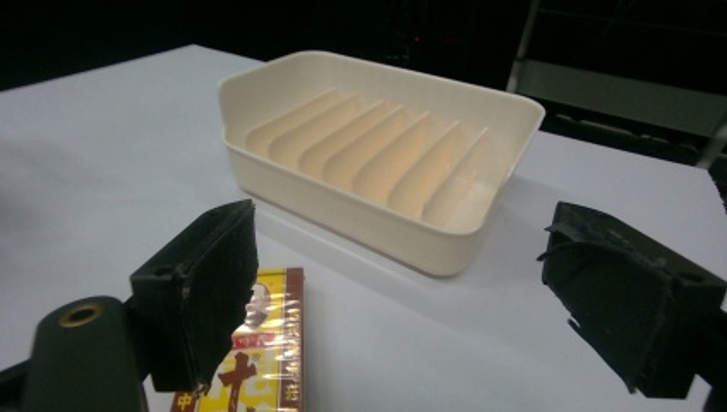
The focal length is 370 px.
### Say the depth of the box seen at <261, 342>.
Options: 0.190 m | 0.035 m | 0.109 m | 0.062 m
0.190 m

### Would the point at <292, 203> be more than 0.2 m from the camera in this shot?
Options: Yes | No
Yes

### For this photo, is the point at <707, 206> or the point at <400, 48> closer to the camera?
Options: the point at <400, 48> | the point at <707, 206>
the point at <707, 206>

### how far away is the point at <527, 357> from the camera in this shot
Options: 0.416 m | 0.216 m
0.216 m

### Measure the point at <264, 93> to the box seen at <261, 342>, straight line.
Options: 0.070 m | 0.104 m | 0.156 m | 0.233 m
0.233 m

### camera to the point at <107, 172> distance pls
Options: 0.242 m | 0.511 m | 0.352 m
0.352 m

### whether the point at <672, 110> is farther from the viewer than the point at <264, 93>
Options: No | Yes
Yes

